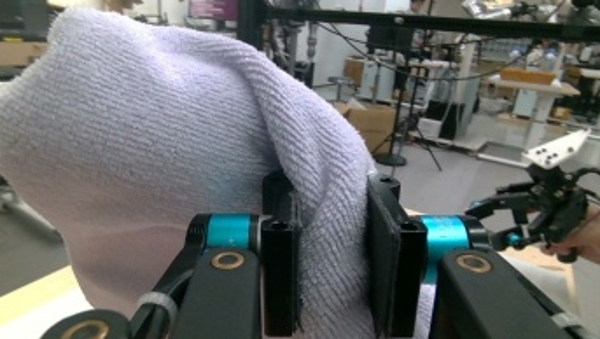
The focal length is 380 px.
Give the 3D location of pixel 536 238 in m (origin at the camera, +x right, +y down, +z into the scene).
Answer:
(0.287, 0.084, 0.463)

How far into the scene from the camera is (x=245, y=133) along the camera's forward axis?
9.9 centimetres

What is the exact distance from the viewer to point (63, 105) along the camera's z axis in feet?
0.300

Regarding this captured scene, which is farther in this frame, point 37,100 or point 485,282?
point 37,100

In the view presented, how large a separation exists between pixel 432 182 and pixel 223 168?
107.24 inches

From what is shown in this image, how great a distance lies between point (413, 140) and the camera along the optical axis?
11.547 feet

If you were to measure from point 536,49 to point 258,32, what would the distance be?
10.192 ft

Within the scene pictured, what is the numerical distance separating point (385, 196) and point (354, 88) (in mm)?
4482

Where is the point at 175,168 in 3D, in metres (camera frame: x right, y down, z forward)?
(-0.032, 0.000, 0.096)

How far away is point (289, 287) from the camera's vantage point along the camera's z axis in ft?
0.258

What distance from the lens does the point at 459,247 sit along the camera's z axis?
80 mm

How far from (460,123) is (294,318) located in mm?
3841

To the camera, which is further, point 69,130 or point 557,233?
point 557,233

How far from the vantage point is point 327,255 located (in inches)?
3.48

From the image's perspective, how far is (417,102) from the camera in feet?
12.237

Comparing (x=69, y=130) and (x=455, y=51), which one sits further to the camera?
(x=455, y=51)

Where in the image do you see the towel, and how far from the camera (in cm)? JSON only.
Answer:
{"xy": [147, 149], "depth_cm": 9.4}

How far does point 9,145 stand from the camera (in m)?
0.092
